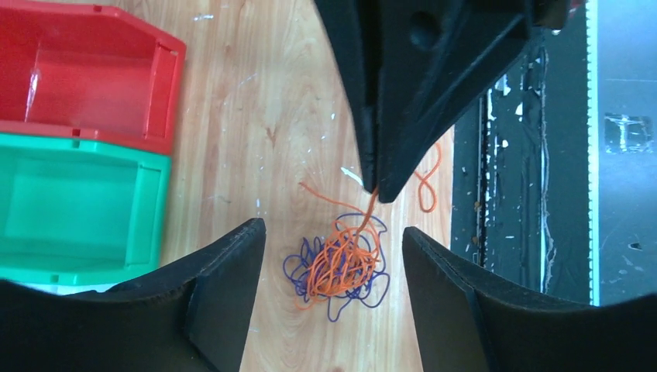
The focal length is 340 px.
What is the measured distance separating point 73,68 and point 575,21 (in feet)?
1.89

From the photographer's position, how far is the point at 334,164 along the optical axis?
367 millimetres

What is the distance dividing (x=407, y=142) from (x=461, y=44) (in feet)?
0.11

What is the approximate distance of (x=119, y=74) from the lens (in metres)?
0.36

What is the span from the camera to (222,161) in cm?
36.2

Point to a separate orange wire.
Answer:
[424,180]

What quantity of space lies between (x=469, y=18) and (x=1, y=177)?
448 millimetres

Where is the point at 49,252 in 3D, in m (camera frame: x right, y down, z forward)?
(-0.296, 0.065, 0.343)

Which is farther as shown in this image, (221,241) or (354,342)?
(354,342)

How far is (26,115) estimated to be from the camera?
1.163 ft

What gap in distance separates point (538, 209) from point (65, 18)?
508mm

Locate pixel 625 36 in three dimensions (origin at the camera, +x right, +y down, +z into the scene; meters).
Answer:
(0.346, -0.182, 0.393)

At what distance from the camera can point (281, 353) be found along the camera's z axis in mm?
347

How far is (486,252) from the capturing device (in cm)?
36.7

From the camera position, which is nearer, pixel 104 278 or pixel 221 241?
pixel 221 241

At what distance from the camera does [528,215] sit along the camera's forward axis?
1.214ft

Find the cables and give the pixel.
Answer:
[342,267]

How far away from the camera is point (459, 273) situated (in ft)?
0.30

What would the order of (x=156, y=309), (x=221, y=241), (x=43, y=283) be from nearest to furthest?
1. (x=156, y=309)
2. (x=221, y=241)
3. (x=43, y=283)
